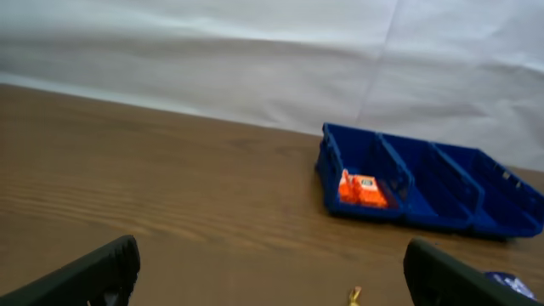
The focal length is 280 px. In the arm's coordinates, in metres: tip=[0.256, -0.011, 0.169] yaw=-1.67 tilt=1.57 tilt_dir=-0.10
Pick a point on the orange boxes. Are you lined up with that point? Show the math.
Orange boxes: at (362, 190)
Spot straight below the gripper: below the picture
Offset right in the picture ~ 0.152 m
Offset up in the picture ~ 0.274 m
Picture right, in the arm's axes = (cos(yaw), sin(yaw)) = (cos(-1.67), sin(-1.67)) = (-0.099, -0.995)
Picture up, in the arm's axes = (-sin(yaw), cos(yaw)) = (0.995, -0.099)
Move = offset right * picture right + offset up * picture up = 0.152 * (-0.099, -0.995) + 0.274 * (0.995, -0.099) = (0.258, -0.178) m
New position = tip + move = (0.256, -0.011) + (0.258, -0.178) = (0.514, -0.189) m
Distance to move = sqrt(0.258**2 + (-0.178)**2) = 0.313 m
Lined up (within 0.02 m)? 0.313 >= 0.02, so no
